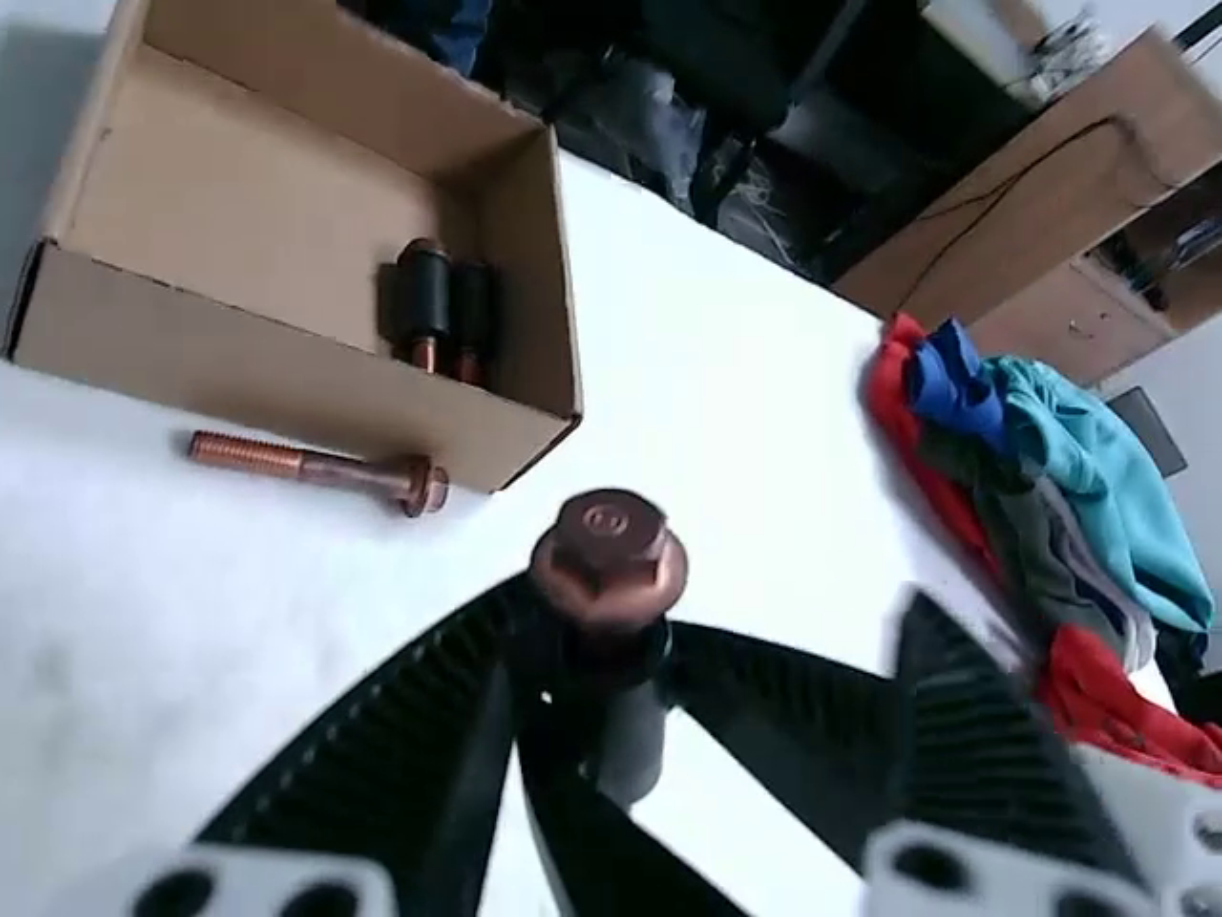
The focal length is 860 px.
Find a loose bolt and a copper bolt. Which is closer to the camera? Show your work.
Loose bolt: at (314, 463), depth: about 25.7 cm
Copper bolt: at (610, 554), depth: about 10.5 cm
Comparison: 10.5 < 25.7
Closer: copper bolt
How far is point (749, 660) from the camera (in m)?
0.115
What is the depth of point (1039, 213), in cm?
169.4
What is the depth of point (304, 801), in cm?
8.6
